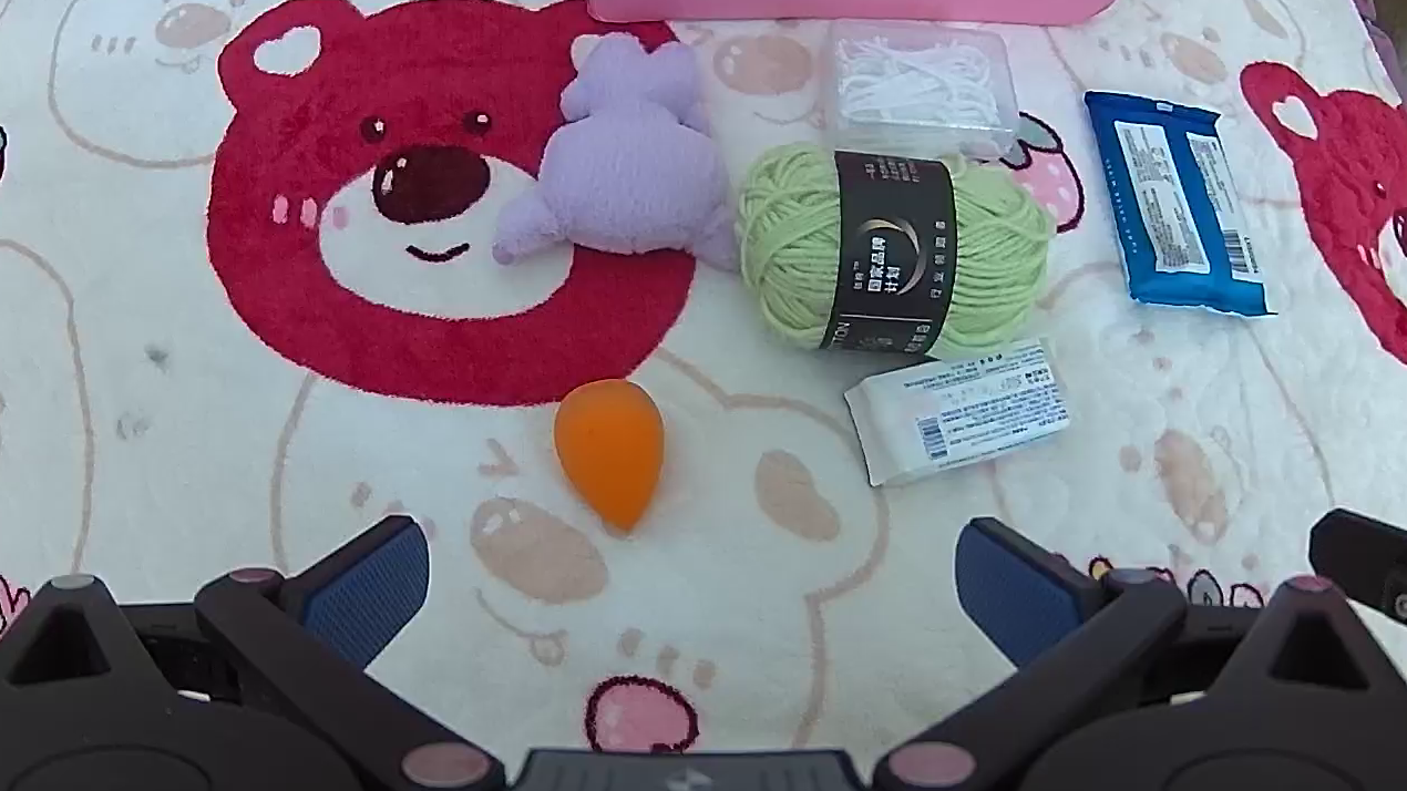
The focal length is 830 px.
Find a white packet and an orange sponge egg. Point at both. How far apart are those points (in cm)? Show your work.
White packet: pixel (965, 414), depth ~ 30.2 cm
Orange sponge egg: pixel (613, 464), depth ~ 28.6 cm
Offset across the image ~ 13.3 cm
Depth offset = 30.2 - 28.6 = 1.6 cm
Total distance = sqrt(offset across the image**2 + depth offset**2) = sqrt(13.3**2 + 1.6**2) = 13.4 cm
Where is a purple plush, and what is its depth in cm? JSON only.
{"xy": [622, 171], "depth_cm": 32.0}
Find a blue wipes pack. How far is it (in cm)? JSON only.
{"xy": [1181, 204], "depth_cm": 34.1}
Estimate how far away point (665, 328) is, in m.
0.332
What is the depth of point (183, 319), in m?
0.318
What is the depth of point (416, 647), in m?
0.271
